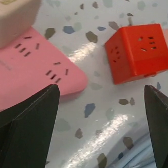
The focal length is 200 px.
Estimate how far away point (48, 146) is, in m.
0.12
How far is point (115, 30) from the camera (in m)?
0.29
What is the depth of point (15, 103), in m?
0.18
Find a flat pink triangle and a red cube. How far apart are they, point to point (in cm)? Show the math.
Flat pink triangle: at (1, 79), depth ≈ 18.3 cm
Red cube: at (138, 51), depth ≈ 22.6 cm
Offset in the image plane ≈ 13.5 cm
Depth offset = 22.6 - 18.3 = 4.3 cm
Total distance = sqrt(offset in the image plane^2 + depth offset^2) = sqrt(13.5^2 + 4.3^2) = 14.2 cm
